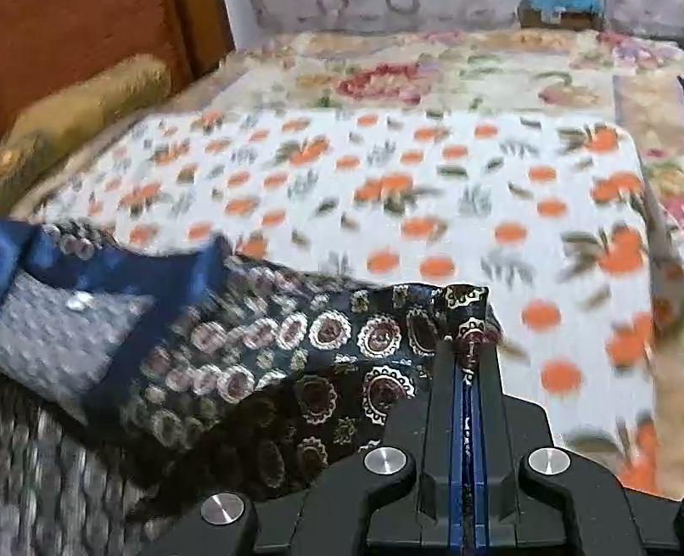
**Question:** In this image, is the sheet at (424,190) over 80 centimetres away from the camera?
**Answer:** no

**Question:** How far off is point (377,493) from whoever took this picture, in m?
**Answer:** roughly 0.074 metres

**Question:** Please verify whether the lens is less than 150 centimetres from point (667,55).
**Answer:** yes

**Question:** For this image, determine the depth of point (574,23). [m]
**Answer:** roughly 1.542 metres

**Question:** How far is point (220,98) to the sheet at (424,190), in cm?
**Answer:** roughly 103.4 centimetres

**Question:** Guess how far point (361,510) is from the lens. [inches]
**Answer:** roughly 2.8 inches

